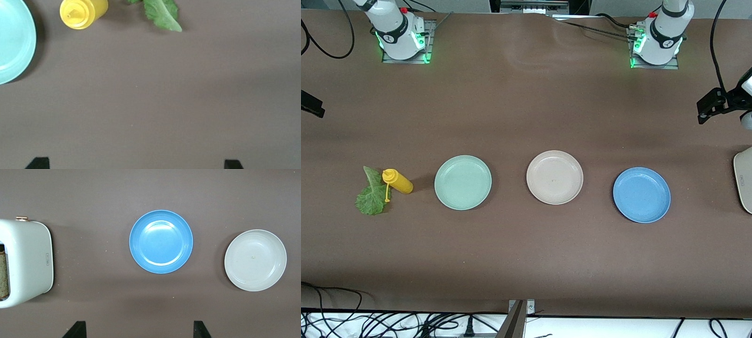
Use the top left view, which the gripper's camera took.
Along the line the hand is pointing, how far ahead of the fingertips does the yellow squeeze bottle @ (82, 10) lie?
The yellow squeeze bottle @ (82, 10): 23.8 centimeters.
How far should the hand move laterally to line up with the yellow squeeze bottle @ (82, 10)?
Probably 8.7 centimeters left.
